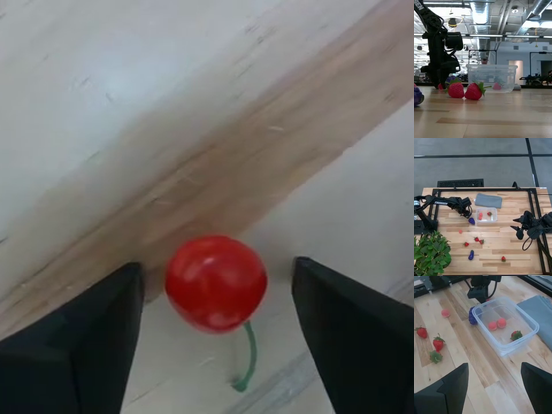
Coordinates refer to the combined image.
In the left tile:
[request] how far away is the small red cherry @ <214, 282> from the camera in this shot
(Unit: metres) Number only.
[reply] 0.093
